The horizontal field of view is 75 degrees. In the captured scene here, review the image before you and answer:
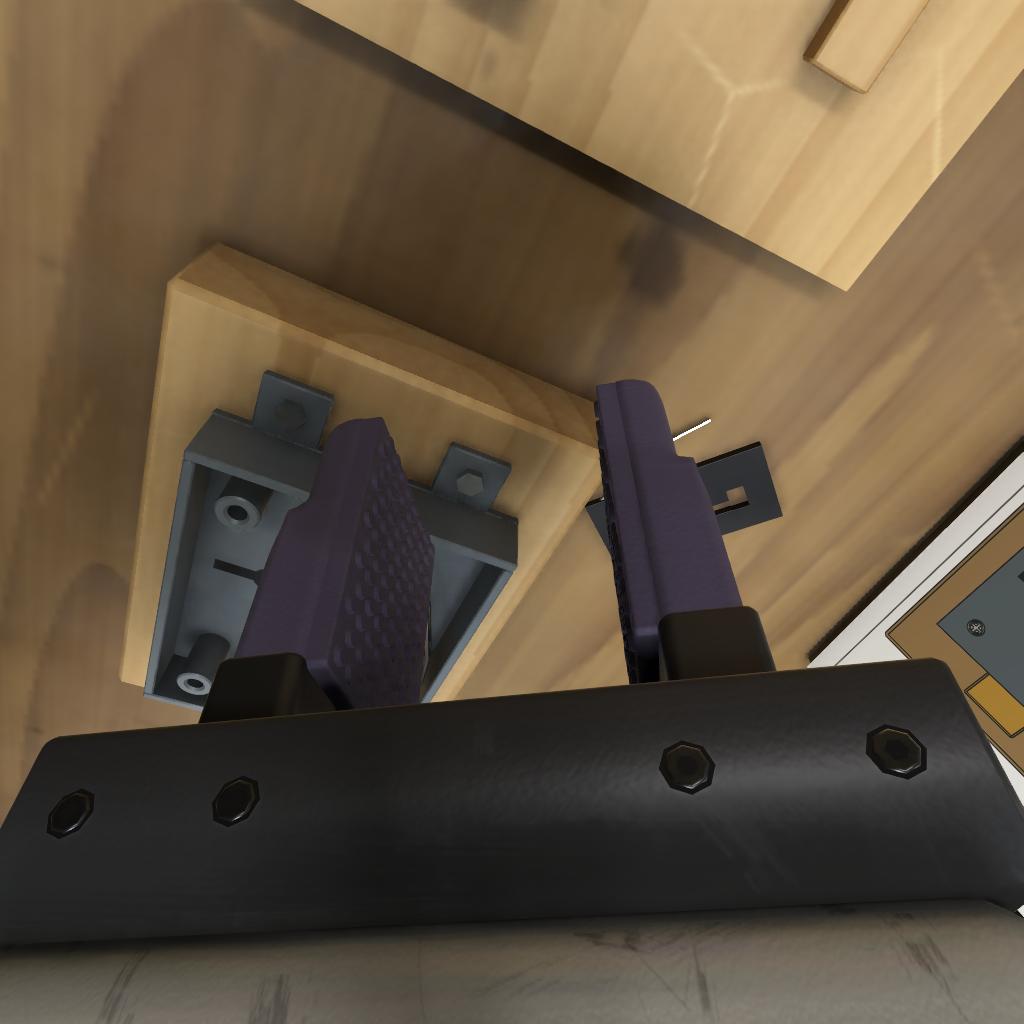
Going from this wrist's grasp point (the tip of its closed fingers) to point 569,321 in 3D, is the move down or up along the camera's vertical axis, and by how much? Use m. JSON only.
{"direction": "up", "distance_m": 0.047}

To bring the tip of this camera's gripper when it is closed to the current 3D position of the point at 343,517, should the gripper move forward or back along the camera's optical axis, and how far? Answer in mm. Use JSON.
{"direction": "back", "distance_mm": 29}

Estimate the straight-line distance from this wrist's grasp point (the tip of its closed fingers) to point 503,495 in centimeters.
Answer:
6.0

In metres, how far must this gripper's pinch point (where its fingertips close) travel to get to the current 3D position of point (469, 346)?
0.08

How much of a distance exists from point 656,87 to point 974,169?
0.08 meters

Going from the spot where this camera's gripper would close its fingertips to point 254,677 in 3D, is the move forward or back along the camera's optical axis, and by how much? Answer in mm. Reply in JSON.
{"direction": "back", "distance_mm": 50}

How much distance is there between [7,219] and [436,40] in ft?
0.41

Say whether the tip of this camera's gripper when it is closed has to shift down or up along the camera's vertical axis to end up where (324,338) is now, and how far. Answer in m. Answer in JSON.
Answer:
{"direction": "up", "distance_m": 0.036}

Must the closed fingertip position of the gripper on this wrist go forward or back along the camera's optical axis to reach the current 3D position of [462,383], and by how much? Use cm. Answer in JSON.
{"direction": "forward", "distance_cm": 4.6}

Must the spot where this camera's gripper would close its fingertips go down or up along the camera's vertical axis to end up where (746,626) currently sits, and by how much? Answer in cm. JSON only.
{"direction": "down", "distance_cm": 2.0}

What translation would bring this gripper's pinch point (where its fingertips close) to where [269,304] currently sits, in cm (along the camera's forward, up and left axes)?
(3.3, 4.4, 5.9)

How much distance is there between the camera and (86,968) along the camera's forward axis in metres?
0.06

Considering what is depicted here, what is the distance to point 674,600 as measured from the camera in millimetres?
80

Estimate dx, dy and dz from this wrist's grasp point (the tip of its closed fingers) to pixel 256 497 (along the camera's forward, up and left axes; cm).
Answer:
(4.1, -0.3, 6.5)

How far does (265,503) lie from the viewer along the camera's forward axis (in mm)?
176

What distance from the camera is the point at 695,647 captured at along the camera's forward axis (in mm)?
74

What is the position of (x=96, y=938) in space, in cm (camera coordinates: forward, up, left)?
(6.1, -3.9, 3.8)

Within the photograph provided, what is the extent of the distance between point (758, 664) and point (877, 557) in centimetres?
20.2

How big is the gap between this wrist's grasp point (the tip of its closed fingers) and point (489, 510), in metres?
0.06

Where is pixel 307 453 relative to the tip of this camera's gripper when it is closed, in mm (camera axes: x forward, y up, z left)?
(46, 9, 53)
